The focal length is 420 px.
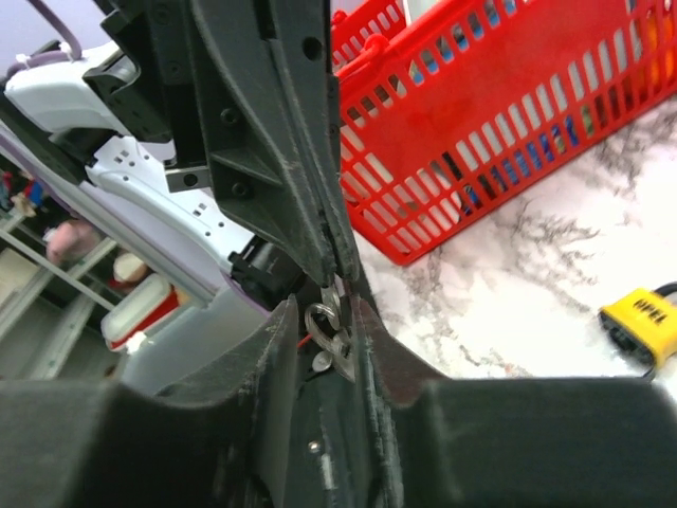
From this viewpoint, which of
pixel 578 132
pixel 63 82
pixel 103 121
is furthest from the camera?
pixel 578 132

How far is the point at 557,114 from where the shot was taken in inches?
16.42

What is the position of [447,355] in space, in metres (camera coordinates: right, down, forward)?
(0.102, 0.095, 0.397)

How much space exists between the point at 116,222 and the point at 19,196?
1.76 meters

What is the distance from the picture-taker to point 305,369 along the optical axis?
505 millimetres

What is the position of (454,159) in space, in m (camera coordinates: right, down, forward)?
(0.117, -0.101, 0.431)

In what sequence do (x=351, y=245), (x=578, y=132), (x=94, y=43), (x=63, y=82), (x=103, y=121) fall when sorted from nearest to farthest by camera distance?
(x=351, y=245) < (x=63, y=82) < (x=103, y=121) < (x=578, y=132) < (x=94, y=43)

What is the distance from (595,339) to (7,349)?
9.681 ft

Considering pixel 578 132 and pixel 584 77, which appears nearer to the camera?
pixel 584 77

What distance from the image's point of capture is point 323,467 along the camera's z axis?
397 mm

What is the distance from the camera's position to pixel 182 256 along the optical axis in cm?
79.2

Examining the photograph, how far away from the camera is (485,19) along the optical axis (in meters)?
0.34

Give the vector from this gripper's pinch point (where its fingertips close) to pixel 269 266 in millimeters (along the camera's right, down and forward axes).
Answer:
(-76, -8, 326)

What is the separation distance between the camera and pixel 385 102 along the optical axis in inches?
15.26

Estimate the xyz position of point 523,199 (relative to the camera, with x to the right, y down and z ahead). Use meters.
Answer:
(0.207, -0.065, 0.472)

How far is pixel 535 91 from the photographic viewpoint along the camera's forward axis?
0.40 m

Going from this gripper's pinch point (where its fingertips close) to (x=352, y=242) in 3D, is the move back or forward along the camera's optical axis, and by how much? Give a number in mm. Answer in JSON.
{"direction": "back", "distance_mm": 18}

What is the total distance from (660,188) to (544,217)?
0.10 m

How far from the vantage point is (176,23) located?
0.15 meters

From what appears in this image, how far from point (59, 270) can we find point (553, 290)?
8.491 ft

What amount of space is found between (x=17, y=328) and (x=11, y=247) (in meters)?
0.51

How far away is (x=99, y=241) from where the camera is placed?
2256 millimetres

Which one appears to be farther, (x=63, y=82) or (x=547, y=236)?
(x=547, y=236)

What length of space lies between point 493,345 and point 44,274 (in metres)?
2.72

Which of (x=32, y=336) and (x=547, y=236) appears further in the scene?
(x=32, y=336)

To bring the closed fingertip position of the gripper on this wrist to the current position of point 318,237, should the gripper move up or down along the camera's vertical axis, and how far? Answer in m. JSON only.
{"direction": "up", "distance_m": 0.025}

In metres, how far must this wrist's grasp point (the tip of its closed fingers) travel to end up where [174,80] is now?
0.10
